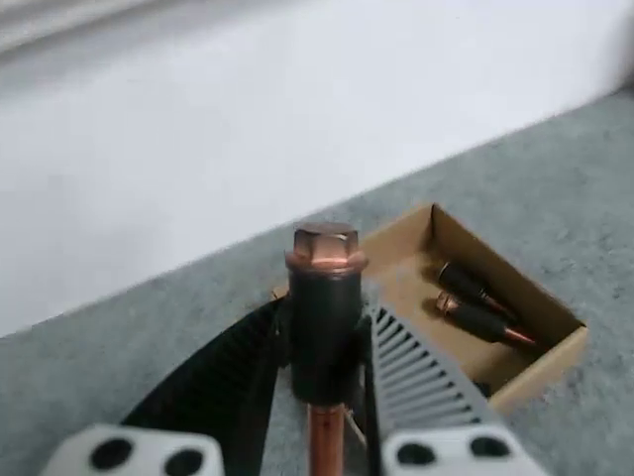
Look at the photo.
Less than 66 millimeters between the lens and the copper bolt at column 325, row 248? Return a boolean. False
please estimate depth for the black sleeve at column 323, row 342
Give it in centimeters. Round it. 12 centimeters.
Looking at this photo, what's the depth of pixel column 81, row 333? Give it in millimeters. 414 millimeters.
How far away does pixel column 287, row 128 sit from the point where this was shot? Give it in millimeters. 386 millimeters.
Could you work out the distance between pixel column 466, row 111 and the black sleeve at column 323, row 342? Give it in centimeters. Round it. 39 centimeters.
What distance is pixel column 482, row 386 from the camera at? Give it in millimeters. 307 millimeters.
